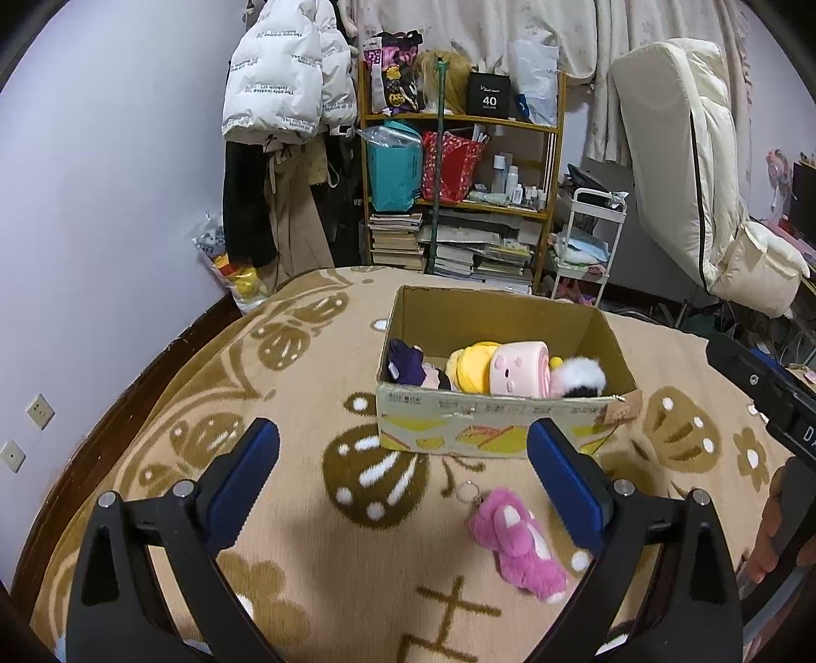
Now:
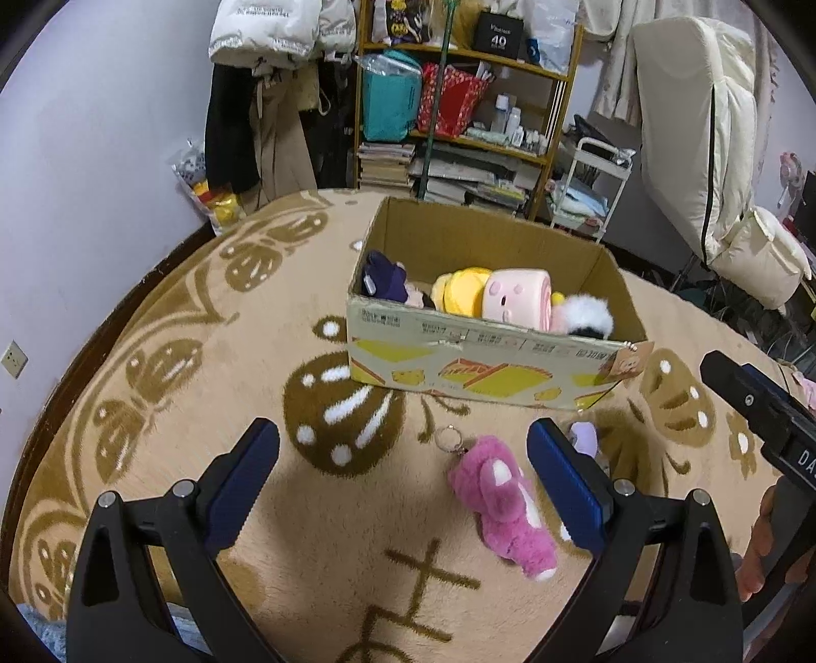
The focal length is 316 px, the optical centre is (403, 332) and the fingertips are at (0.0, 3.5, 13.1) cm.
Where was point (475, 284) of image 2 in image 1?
[483, 357]
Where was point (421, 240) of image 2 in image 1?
[435, 322]
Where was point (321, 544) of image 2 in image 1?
[360, 586]
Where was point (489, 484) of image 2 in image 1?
[502, 526]
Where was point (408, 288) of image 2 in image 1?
[425, 367]
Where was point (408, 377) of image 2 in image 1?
[430, 443]
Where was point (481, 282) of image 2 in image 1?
[489, 355]
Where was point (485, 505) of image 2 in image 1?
[500, 544]
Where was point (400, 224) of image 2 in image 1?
[415, 310]
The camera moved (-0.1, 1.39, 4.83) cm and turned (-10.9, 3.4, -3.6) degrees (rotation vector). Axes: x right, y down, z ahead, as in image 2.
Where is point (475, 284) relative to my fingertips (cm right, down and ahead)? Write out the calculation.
In image 1: (483, 357)
Lens distortion: too large to triangulate
Depth by eye ≈ 30.4 cm
Right of the camera ≈ 7.1 cm
Down from the camera ≈ -4.8 cm
Offset = (right, down, depth) − fingertips = (7.1, -4.8, 30.4) − (0.0, 3.5, 13.1) = (7.1, -8.3, 17.3) cm
Would closing now pinch that exact spot? no
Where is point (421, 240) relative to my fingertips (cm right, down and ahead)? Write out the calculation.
In image 1: (435, 322)
Lens distortion: too large to triangulate
Depth by eye ≈ 31.9 cm
Right of the camera ≈ 1.9 cm
Down from the camera ≈ -9.6 cm
Offset = (right, down, depth) − fingertips = (1.9, -9.6, 31.9) − (0.0, 3.5, 13.1) = (1.9, -13.1, 18.8) cm
Would closing now pinch that exact spot? no
